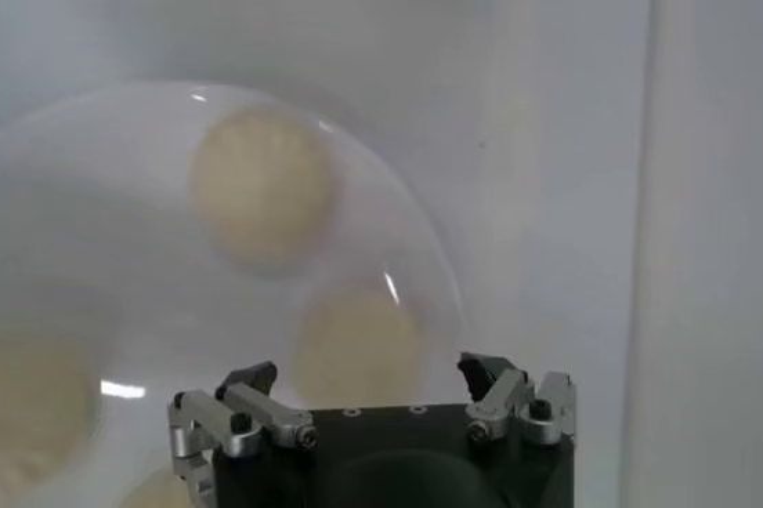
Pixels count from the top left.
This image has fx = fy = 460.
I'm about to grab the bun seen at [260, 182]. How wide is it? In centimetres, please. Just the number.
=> 8.5
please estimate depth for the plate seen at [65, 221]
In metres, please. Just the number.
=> 0.247
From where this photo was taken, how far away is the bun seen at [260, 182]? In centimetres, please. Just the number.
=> 28.0
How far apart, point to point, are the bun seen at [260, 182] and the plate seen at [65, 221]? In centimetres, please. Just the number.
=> 10.9
